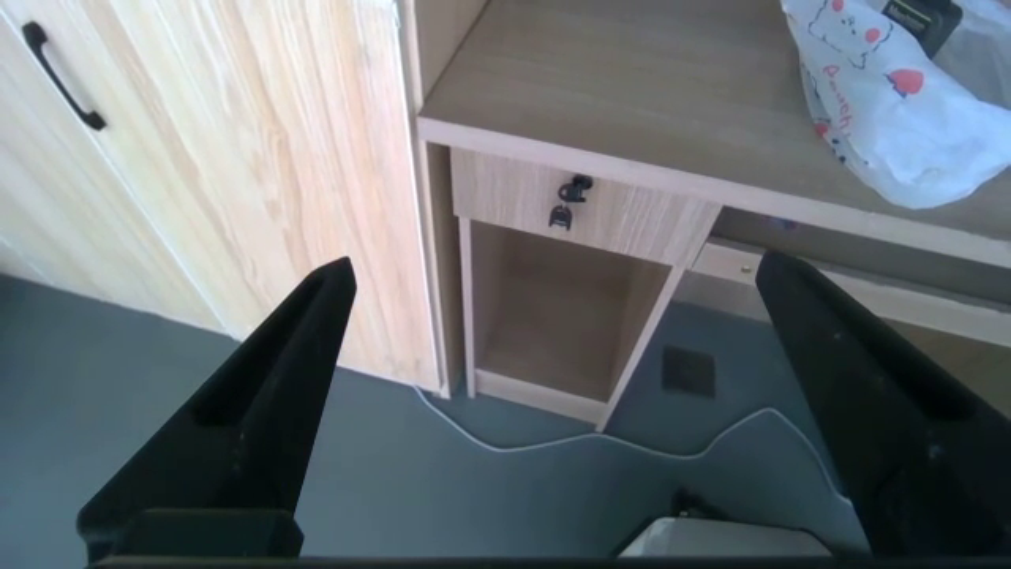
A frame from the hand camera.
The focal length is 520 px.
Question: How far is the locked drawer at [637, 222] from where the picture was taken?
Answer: I'd say 55.2cm.

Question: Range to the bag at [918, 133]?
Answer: Somewhere near 43.1cm.

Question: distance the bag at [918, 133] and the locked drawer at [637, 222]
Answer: About 24.4cm apart.

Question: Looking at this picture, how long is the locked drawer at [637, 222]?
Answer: I'd say 27.4cm.

